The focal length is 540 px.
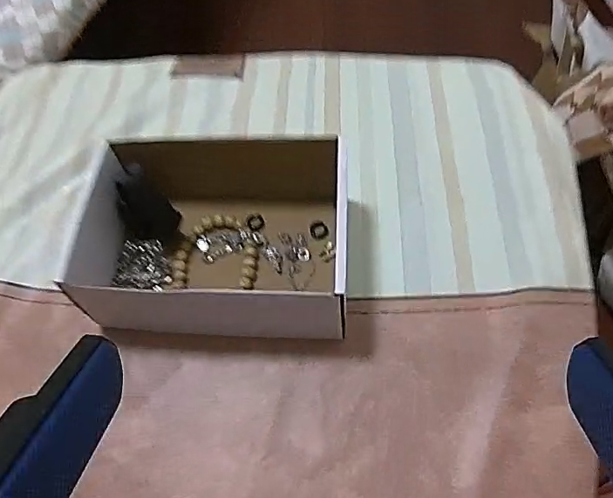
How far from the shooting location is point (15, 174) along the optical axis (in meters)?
0.455

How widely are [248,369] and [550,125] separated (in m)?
0.325

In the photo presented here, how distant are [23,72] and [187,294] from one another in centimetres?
41.6

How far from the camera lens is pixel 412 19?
1.244 meters

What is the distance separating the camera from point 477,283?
1.221 ft

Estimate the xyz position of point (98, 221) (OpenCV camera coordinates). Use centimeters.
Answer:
(-14.9, -1.7, 36.4)

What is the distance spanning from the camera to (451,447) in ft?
1.033

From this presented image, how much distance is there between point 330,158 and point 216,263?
114mm

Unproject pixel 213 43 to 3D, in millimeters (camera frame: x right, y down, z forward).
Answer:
(-236, -501, 1245)

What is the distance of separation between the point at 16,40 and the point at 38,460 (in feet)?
2.143

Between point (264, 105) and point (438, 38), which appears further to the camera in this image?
point (438, 38)

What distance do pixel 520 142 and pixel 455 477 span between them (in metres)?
0.278

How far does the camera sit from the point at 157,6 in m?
1.352

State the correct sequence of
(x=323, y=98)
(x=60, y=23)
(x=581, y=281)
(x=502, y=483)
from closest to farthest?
(x=502, y=483), (x=581, y=281), (x=323, y=98), (x=60, y=23)

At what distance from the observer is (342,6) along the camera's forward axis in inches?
50.76

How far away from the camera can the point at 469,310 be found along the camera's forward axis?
36.2 cm

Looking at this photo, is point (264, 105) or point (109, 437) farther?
point (264, 105)

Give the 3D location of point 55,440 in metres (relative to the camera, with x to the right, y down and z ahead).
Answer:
(-0.045, 0.036, 0.086)

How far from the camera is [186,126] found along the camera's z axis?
0.471 meters

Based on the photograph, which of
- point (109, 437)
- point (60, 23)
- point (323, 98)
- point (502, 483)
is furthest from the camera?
point (60, 23)

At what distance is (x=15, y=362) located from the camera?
0.362 m

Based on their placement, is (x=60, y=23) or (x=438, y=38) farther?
(x=438, y=38)

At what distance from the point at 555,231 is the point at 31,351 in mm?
411
